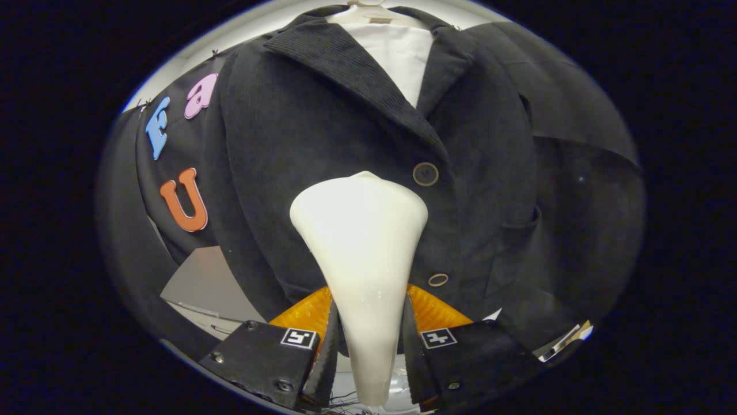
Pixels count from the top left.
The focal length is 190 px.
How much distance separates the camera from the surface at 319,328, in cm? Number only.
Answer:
7.1
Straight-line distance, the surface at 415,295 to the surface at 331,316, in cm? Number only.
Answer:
5.6
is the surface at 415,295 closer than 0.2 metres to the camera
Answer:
yes
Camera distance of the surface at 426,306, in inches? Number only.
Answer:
3.7
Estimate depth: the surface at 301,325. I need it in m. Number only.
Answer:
0.071
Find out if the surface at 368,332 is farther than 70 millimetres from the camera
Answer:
yes
